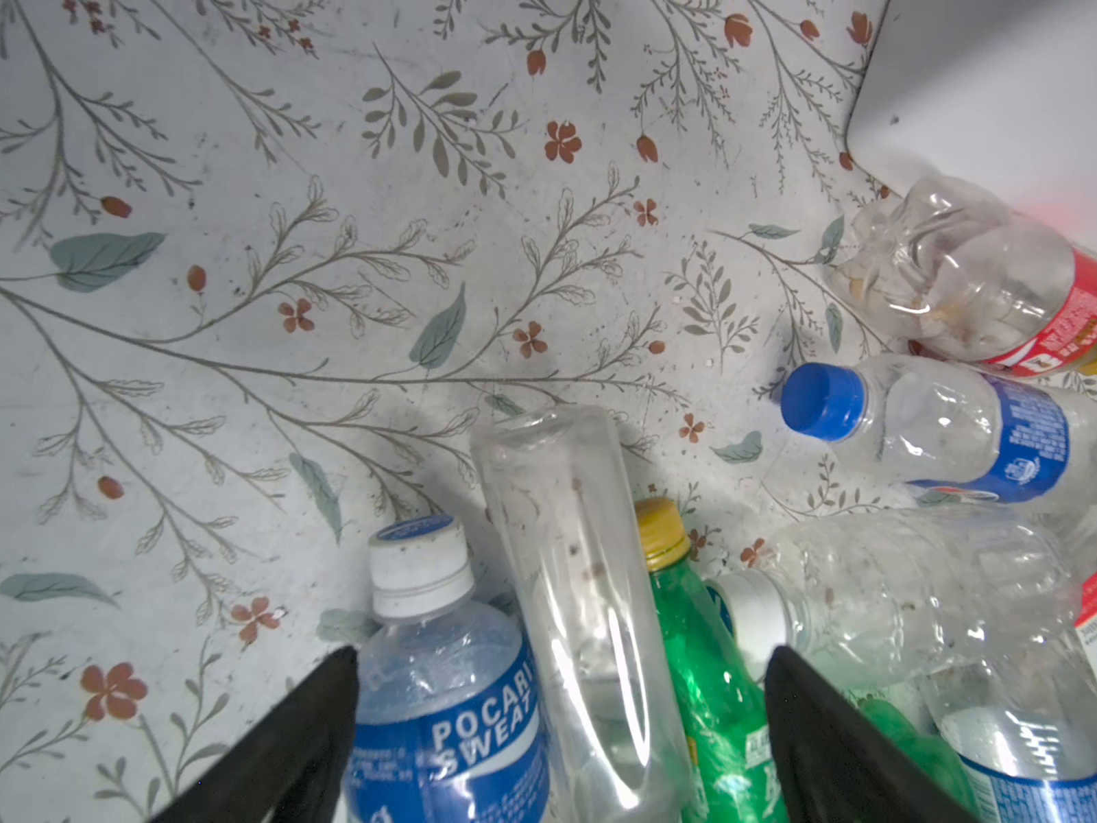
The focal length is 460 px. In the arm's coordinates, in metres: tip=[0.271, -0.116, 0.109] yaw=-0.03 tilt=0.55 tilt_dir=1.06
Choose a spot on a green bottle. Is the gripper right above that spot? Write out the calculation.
Green bottle: at (720, 698)
Going straight down, the gripper lands at: (518, 608)
Gap right in the image ≈ 0.068 m
Gap up in the image ≈ -0.036 m
Image right, in the arm's axes = (cos(yaw), sin(yaw)) = (cos(-0.03), sin(-0.03)) = (1.000, -0.030)
Image up, in the arm's axes = (-sin(yaw), cos(yaw)) = (0.030, 1.000)
Move = gap right × image right + gap up × image up = 0.068 × (1.000, -0.030) + (-0.036) × (0.030, 1.000) = (0.067, -0.038) m
New position = tip + move = (0.271, -0.116) + (0.067, -0.038) = (0.338, -0.154) m
Length of the move = √(0.067² + (-0.038)²) = 0.077 m
Lined up (within 0.02 m)? 0.077 ≥ 0.02, so no
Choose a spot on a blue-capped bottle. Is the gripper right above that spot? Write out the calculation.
Blue-capped bottle: at (451, 758)
Going straight down, the gripper lands at: (518, 608)
Gap right in the image ≈ -0.018 m
Gap up in the image ≈ -0.037 m
Image right, in the arm's axes = (cos(yaw), sin(yaw)) = (cos(-0.03), sin(-0.03)) = (1.000, -0.030)
Image up, in the arm's axes = (-sin(yaw), cos(yaw)) = (0.030, 1.000)
Move = gap right × image right + gap up × image up = -0.018 × (1.000, -0.030) + (-0.037) × (0.030, 1.000) = (-0.019, -0.036) m
New position = tip + move = (0.271, -0.116) + (-0.019, -0.036) = (0.252, -0.152) m
Length of the move = √((-0.019)² + (-0.036)²) = 0.041 m
Lined up (within 0.02 m)? 0.041 ≥ 0.02, so no
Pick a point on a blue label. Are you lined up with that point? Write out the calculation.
Blue label: at (1027, 470)
Going straight down, the gripper lands at: (518, 608)
Gap right in the image ≈ 0.221 m
Gap up in the image ≈ 0.030 m
Image right, in the arm's axes = (cos(yaw), sin(yaw)) = (cos(-0.03), sin(-0.03)) = (1.000, -0.030)
Image up, in the arm's axes = (-sin(yaw), cos(yaw)) = (0.030, 1.000)
Move = gap right × image right + gap up × image up = 0.221 × (1.000, -0.030) + 0.030 × (0.030, 1.000) = (0.222, 0.023) m
New position = tip + move = (0.271, -0.116) + (0.222, 0.023) = (0.493, -0.093) m
Length of the move = √(0.222² + 0.023²) = 0.223 m
Lined up (within 0.02 m)? 0.223 ≥ 0.02, so no
